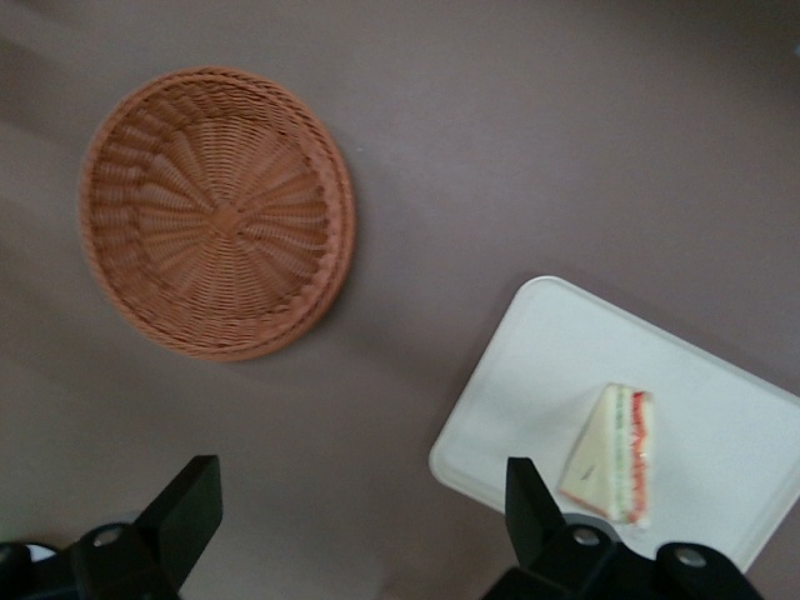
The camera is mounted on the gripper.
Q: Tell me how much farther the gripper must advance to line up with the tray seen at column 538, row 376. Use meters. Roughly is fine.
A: Around 0.36 m
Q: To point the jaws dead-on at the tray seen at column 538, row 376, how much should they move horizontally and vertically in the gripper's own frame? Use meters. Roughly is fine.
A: 0.16 m right, 0.09 m down
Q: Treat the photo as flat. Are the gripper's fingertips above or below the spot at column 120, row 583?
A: Above
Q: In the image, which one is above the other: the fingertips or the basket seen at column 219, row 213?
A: The basket seen at column 219, row 213
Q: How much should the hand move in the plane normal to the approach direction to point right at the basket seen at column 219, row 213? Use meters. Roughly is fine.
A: 0.19 m left, 0.09 m up
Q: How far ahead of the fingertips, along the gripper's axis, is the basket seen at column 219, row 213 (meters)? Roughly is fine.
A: Around 0.39 m
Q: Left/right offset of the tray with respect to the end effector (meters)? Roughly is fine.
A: 0.16 m right
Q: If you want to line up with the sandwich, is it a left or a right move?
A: Right
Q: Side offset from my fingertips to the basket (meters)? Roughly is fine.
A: 0.19 m left
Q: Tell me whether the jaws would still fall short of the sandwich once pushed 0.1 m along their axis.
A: Yes
